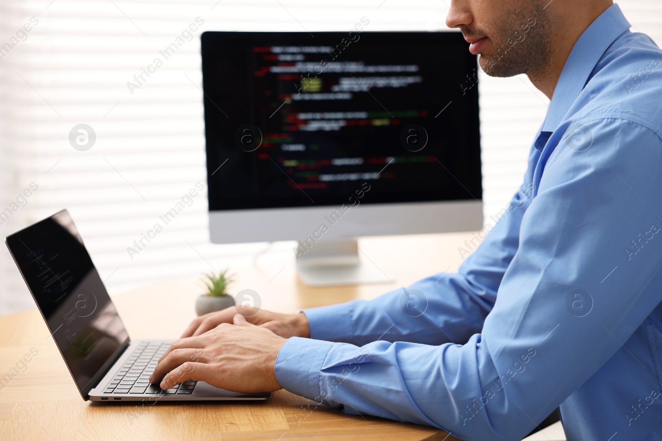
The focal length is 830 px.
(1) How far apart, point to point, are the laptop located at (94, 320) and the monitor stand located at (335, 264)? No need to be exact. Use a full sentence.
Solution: The real-world distance between the laptop located at (94, 320) and the monitor stand located at (335, 264) is approximately 0.8 metres.
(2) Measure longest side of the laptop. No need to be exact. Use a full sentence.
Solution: The overall length of the laptop works out to 0.3 metres.
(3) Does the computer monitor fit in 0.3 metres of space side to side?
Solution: no
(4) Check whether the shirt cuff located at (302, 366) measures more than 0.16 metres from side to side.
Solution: no
